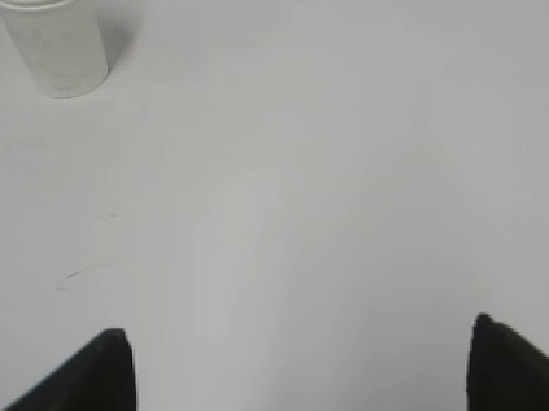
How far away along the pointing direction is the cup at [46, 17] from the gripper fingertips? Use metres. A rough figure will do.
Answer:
0.31 metres.
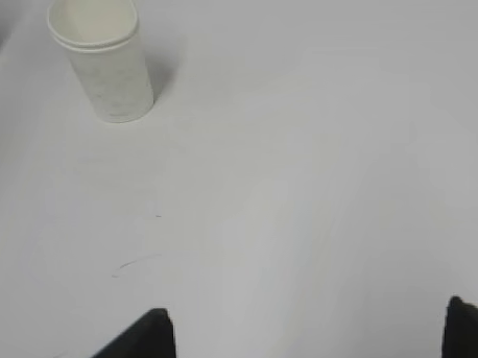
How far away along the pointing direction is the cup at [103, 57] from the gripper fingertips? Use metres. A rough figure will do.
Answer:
0.31 metres.
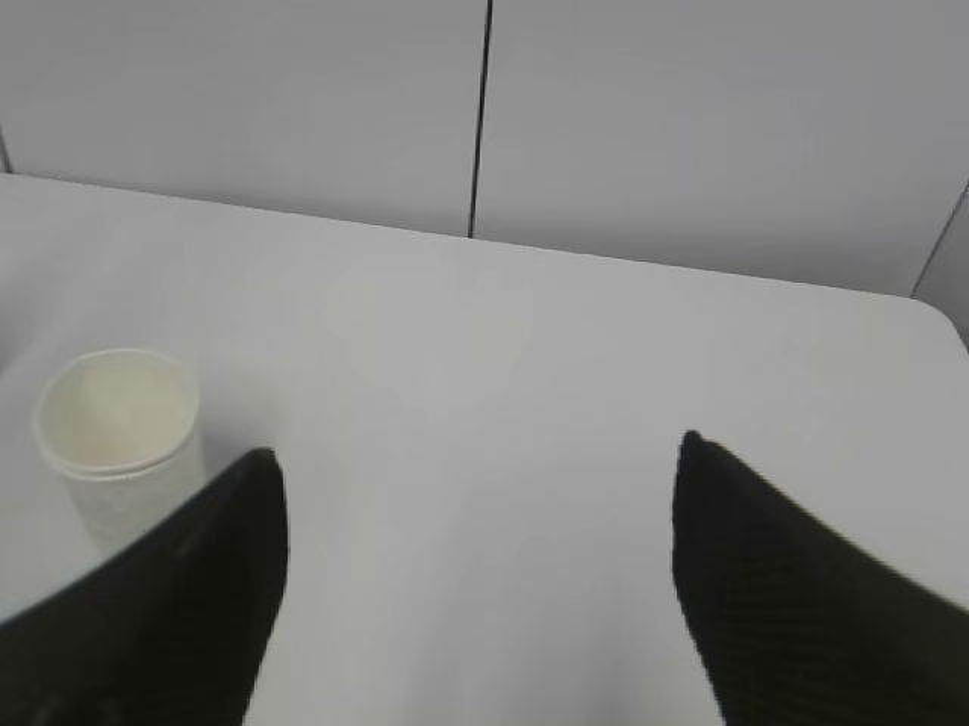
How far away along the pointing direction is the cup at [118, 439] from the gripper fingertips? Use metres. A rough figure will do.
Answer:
0.22 metres.
